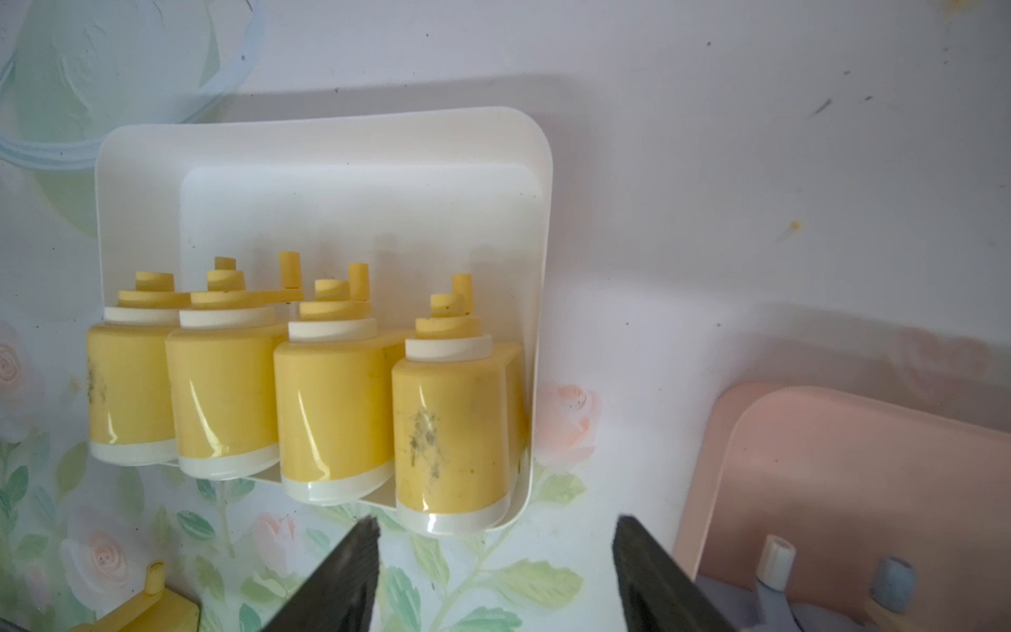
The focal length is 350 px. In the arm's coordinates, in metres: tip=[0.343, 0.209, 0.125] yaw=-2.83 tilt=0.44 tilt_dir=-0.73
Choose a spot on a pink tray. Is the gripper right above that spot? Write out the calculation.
Pink tray: pixel (869, 479)
Going straight down, the gripper lands at: (544, 404)
Offset right in the picture ~ 0.157 m
Offset up in the picture ~ -0.023 m
Picture right, in the arm's axes = (cos(yaw), sin(yaw)) = (cos(-2.83), sin(-2.83)) = (-0.952, -0.307)
Picture up, in the arm's axes = (-sin(yaw), cos(yaw)) = (0.307, -0.952)
Move = offset right * picture right + offset up * picture up = 0.157 * (-0.952, -0.307) + (-0.023) * (0.307, -0.952) = (-0.157, -0.026) m
Target = tip + move = (0.343, 0.209) + (-0.157, -0.026) = (0.186, 0.183) m
Distance to move = sqrt((-0.157)**2 + (-0.026)**2) = 0.159 m
Lined up (within 0.02 m)? 0.159 >= 0.02, so no
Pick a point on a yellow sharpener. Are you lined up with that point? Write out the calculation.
Yellow sharpener: pixel (156, 611)
Going straight down, the gripper lands at: (544, 404)
Offset right in the picture ~ -0.284 m
Offset up in the picture ~ -0.163 m
Picture right, in the arm's axes = (cos(yaw), sin(yaw)) = (cos(-2.83), sin(-2.83)) = (-0.952, -0.307)
Picture up, in the arm's axes = (-sin(yaw), cos(yaw)) = (0.307, -0.952)
Move = offset right * picture right + offset up * picture up = -0.284 * (-0.952, -0.307) + (-0.163) * (0.307, -0.952) = (0.220, 0.242) m
Target = tip + move = (0.343, 0.209) + (0.220, 0.242) = (0.563, 0.451) m
Distance to move = sqrt(0.220**2 + 0.242**2) = 0.327 m
Lined up (within 0.02 m)? 0.327 >= 0.02, so no
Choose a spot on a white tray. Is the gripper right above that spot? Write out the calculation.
White tray: pixel (419, 194)
Going straight down, the gripper lands at: (544, 404)
Offset right in the picture ~ -0.075 m
Offset up in the picture ~ 0.113 m
Picture right, in the arm's axes = (cos(yaw), sin(yaw)) = (cos(-2.83), sin(-2.83)) = (-0.952, -0.307)
Picture up, in the arm's axes = (-sin(yaw), cos(yaw)) = (0.307, -0.952)
Move = offset right * picture right + offset up * picture up = -0.075 * (-0.952, -0.307) + 0.113 * (0.307, -0.952) = (0.106, -0.085) m
Target = tip + move = (0.343, 0.209) + (0.106, -0.085) = (0.449, 0.124) m
Distance to move = sqrt(0.106**2 + (-0.085)**2) = 0.136 m
Lined up (within 0.02 m)? 0.136 >= 0.02, so no
